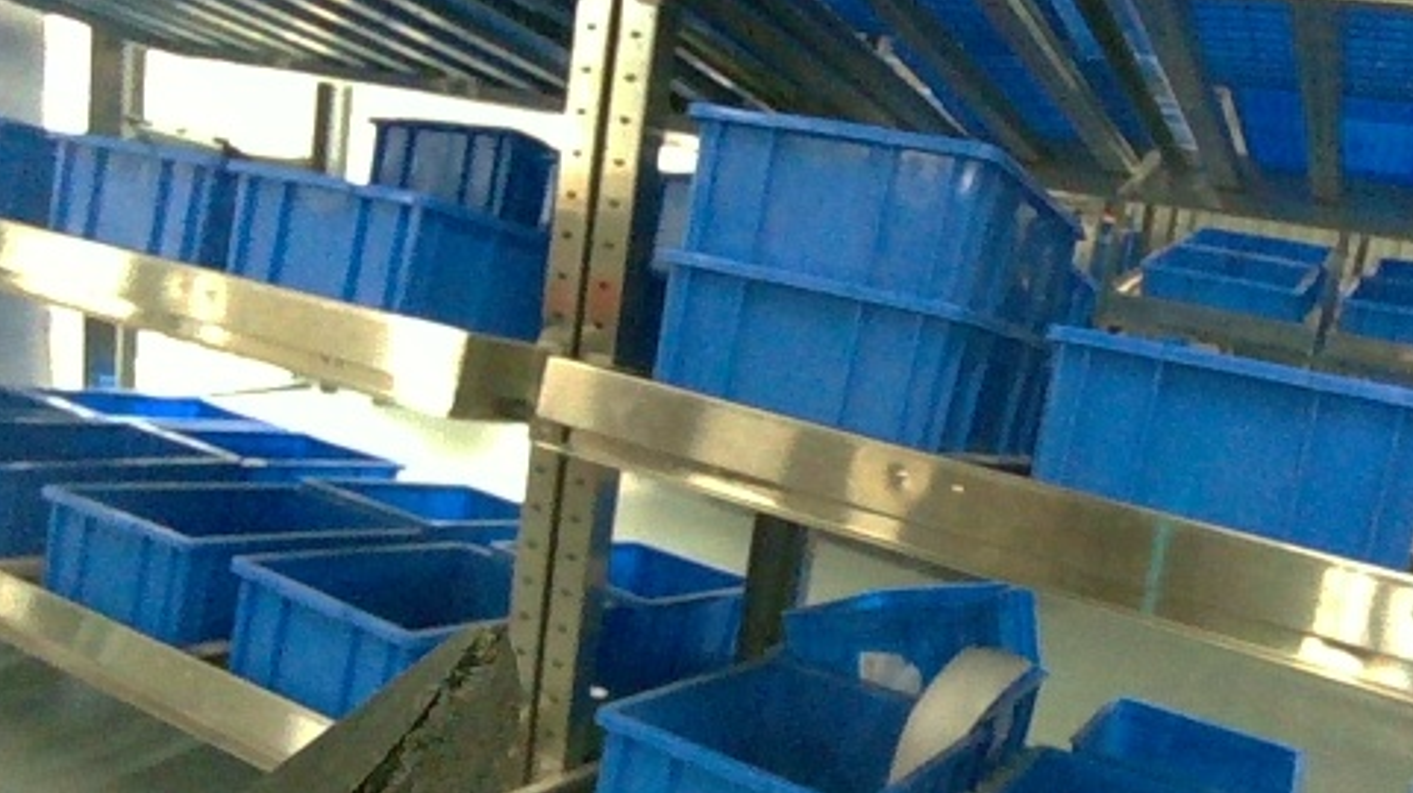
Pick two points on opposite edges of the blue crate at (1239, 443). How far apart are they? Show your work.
Actual size ~ 15.8 cm
Endpoints: (1224, 524), (1256, 362)
Size in the image = sqrt((1256 - 1224)**2 + (524 - 362)**2) = 165 px
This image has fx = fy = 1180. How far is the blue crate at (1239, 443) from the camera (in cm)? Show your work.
Depth = focal length * actual size / size in the image = 1180 * 15.8 / 165 = 113.0 cm
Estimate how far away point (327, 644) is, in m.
1.571
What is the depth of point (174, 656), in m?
1.659
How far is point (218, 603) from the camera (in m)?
1.736
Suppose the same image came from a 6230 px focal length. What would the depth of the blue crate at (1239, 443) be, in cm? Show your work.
Depth = focal length * actual size / size in the image = 6230 * 15.8 / 165 = 596.6 cm
